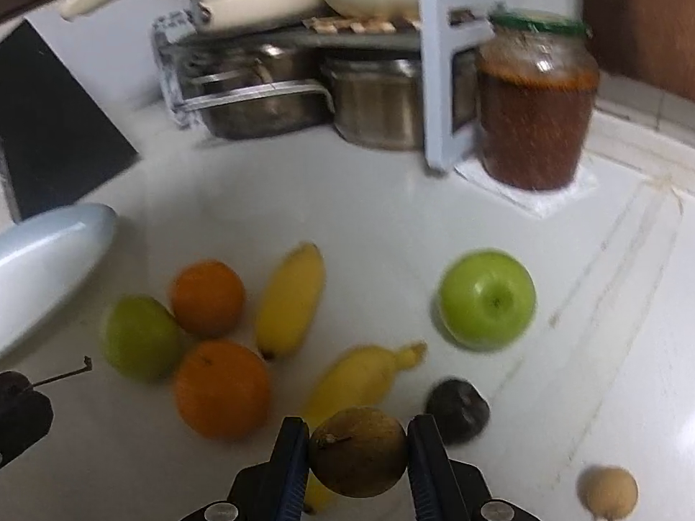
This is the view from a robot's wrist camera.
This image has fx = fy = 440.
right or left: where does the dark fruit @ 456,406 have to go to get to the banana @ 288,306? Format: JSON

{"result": "left"}

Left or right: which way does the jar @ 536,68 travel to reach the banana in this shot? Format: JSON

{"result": "left"}

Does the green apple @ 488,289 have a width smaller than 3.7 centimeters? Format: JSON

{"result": false}

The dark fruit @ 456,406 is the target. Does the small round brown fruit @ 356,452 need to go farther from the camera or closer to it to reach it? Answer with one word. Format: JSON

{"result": "farther"}

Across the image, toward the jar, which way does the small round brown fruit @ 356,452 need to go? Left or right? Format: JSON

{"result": "right"}

